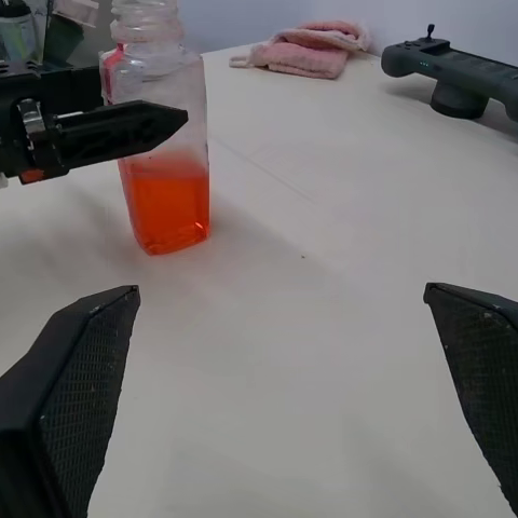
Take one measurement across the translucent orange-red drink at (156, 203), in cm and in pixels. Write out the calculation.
True span: about 5.5 cm
Opposite edges: (128, 208), (208, 195)
Span in pixels = sqrt((208 - 128)^2 + (208 - 195)^2) = 81 px
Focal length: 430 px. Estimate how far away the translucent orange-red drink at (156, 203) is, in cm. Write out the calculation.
Distance = focal length * true span / span in pixels = 430 * 5.5 / 81 = 29.2 cm
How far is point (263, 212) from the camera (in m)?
0.349
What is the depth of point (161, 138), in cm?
23.9
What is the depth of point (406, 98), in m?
0.548
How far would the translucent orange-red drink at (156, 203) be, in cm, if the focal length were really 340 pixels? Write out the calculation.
Distance = focal length * true span / span in pixels = 340 * 5.5 / 81 = 23.1 cm
